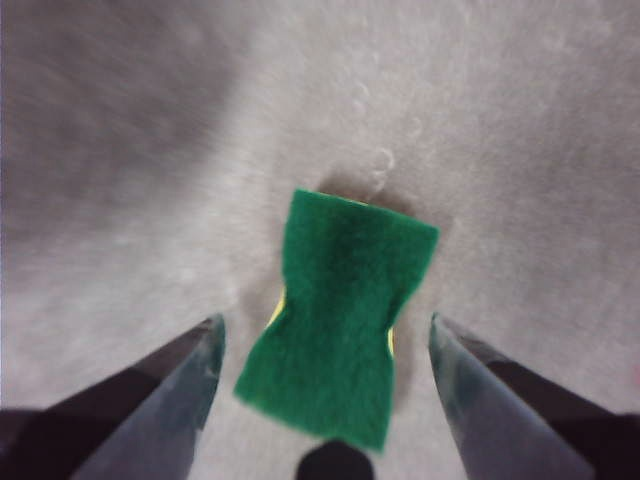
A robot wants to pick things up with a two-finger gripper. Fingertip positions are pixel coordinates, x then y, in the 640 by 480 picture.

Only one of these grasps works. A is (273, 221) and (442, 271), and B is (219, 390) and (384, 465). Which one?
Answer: A

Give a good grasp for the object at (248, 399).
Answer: [[258, 289], [417, 337]]

